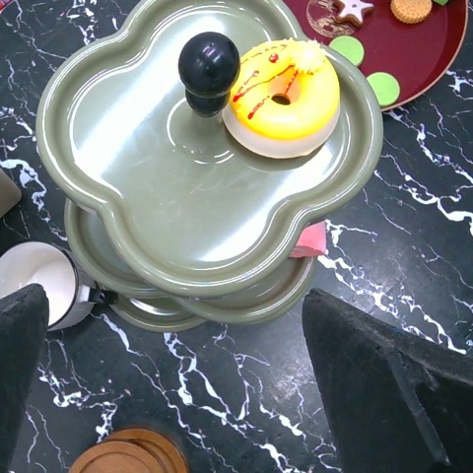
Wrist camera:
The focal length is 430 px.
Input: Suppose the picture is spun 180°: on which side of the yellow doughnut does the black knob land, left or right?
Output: right
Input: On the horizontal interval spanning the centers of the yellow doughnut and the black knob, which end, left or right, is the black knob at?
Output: left
